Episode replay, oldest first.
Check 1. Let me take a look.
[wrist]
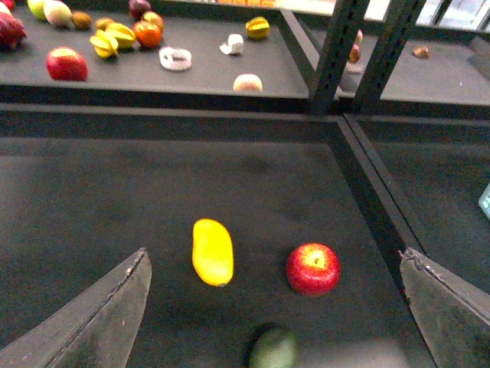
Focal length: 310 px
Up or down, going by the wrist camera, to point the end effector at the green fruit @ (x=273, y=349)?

Shift down, then it points at the green fruit @ (x=273, y=349).

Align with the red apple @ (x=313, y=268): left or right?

It's right for the red apple @ (x=313, y=268).

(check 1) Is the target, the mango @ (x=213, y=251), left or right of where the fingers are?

That's left.

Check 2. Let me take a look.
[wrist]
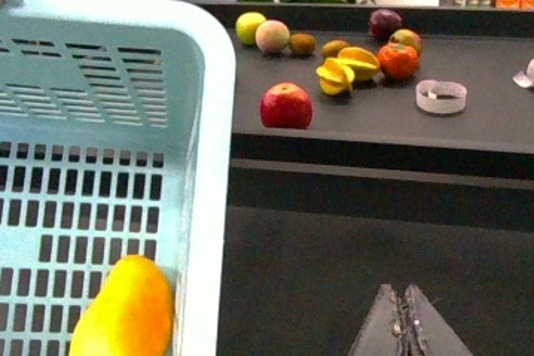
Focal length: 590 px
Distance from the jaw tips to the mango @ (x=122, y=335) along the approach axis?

That'd be 0.210 m.

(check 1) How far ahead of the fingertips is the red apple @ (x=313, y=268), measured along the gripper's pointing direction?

Estimated 0.250 m.

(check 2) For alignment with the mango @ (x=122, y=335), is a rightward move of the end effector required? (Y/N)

N

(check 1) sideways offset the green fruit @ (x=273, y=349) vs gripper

Approximately 0.027 m right.

